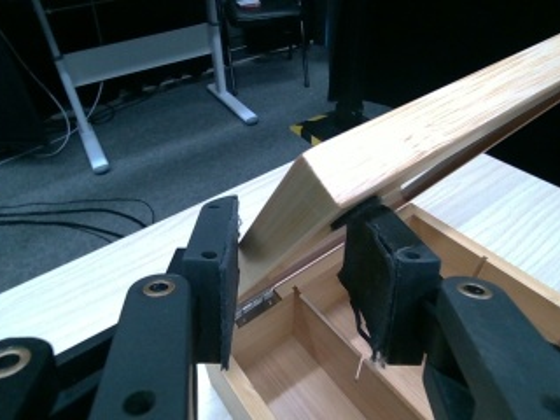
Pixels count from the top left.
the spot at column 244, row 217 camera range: 46.7 cm
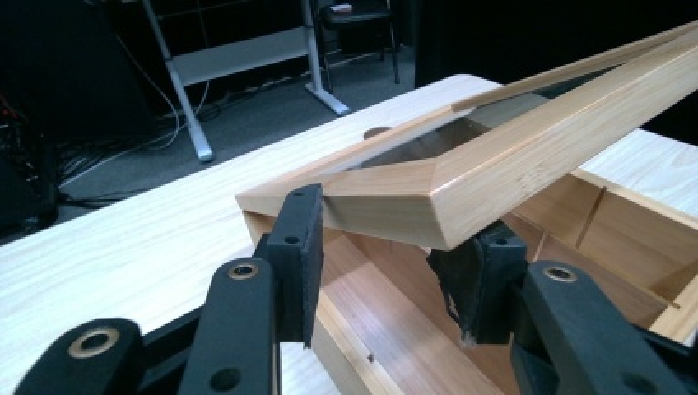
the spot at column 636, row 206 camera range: 24.0 cm
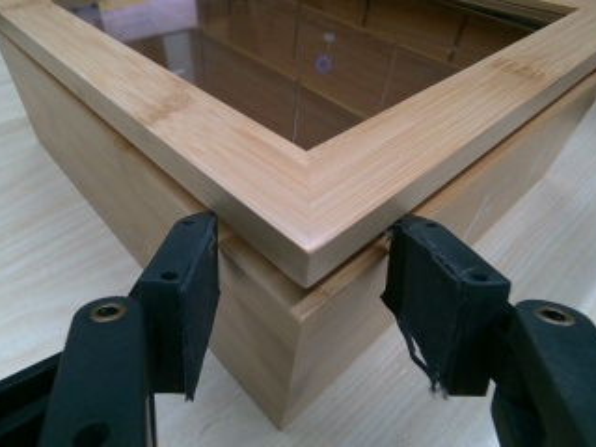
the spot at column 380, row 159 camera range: 9.5 cm
